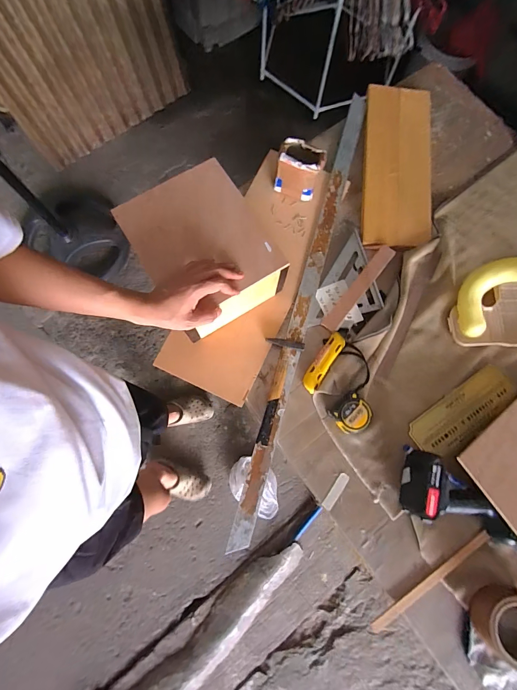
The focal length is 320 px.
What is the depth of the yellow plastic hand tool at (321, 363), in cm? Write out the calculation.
Opposite edges: (341, 334), (306, 389)
Real size across the line of sight ~ 12.9 cm
Size in pixels = sqrt((341 - 306)**2 + (389 - 334)**2) = 65 px
Depth = focal length * real size / size in pixels = 320 * 12.9 / 65 = 63.5 cm
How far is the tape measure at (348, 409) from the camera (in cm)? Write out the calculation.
Opposite edges: (339, 399), (364, 429)
Real size across the line of sight ~ 7.4 cm
Size in pixels = sqrt((364 - 339)**2 + (429 - 399)**2) = 39 px
Depth = focal length * real size / size in pixels = 320 * 7.4 / 39 = 60.7 cm
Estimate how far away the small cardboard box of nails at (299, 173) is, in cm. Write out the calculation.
Opposite edges: (304, 141), (284, 195)
Real size across the line of sight ~ 12.1 cm
Size in pixels = sqrt((304 - 284)**2 + (195 - 141)**2) = 58 px
Depth = focal length * real size / size in pixels = 320 * 12.1 / 58 = 66.8 cm
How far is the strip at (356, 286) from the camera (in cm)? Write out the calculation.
Opposite edges: (390, 248), (325, 330)
Real size across the line of sight ~ 21.5 cm
Size in pixels = sqrt((390 - 325)**2 + (330 - 248)**2) = 105 px
Depth = focal length * real size / size in pixels = 320 * 21.5 / 105 = 65.5 cm
